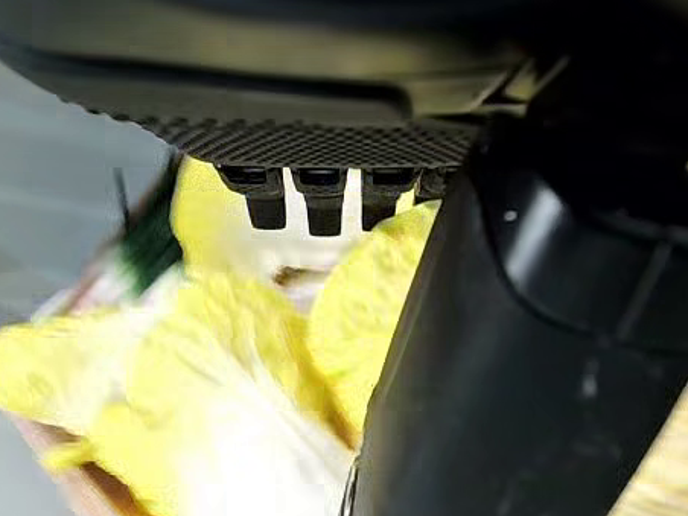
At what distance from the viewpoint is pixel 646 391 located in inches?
1.97

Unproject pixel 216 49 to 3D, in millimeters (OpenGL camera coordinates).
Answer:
(-14, 22, -51)

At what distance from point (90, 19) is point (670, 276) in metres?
0.06

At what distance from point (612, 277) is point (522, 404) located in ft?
0.06

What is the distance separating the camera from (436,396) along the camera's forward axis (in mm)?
61

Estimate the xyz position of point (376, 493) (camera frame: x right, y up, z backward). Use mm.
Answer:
(6, -40, -76)

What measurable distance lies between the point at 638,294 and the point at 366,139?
0.05m

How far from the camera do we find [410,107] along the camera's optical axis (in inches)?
2.42

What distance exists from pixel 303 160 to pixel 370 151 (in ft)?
0.05

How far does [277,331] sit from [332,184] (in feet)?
0.39

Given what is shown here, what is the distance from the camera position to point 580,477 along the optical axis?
57mm

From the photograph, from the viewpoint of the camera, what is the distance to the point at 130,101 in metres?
0.06

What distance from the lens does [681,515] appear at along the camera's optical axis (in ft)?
0.46

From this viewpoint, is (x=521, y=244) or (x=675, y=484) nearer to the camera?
(x=521, y=244)

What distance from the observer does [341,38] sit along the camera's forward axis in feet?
0.16

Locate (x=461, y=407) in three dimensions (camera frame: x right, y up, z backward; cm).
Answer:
(1.5, -1.9, -5.9)

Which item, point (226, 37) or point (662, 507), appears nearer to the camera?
point (226, 37)

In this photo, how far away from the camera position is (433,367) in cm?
6.1

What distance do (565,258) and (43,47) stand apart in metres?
0.06

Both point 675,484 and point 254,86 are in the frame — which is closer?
point 254,86

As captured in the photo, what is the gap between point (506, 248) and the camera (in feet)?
0.16
